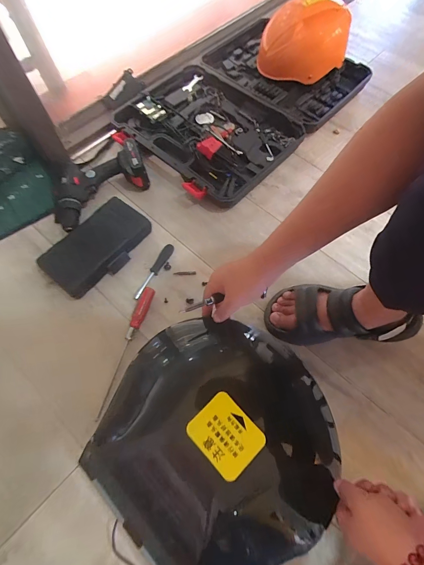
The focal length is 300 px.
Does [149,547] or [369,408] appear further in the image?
[369,408]

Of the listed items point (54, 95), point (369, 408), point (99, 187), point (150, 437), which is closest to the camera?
point (150, 437)

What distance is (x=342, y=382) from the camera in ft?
1.811

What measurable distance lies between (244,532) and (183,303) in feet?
1.230

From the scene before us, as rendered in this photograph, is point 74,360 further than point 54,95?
No

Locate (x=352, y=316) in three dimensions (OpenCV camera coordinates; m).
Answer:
(0.243, 0.058, 0.510)

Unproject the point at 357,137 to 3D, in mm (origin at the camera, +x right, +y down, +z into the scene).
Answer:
(158, -158, 320)

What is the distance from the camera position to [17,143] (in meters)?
0.665

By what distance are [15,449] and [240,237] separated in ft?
1.919

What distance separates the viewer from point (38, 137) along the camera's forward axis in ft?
2.200

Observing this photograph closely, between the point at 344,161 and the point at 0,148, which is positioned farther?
the point at 0,148

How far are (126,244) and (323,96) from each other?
74.6 cm

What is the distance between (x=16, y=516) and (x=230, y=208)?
0.696 meters

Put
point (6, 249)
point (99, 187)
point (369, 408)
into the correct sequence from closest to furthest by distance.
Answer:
1. point (369, 408)
2. point (6, 249)
3. point (99, 187)

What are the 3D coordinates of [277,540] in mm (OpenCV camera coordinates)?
(85, 331, 380)

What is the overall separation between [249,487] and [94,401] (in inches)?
11.81

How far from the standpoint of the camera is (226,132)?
2.578 ft

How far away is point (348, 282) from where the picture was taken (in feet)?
2.050

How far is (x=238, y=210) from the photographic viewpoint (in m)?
0.712

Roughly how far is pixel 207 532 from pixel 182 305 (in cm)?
36.0

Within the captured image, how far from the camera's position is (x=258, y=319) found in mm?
594

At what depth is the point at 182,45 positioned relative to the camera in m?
1.096

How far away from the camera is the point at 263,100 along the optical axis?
2.742 feet
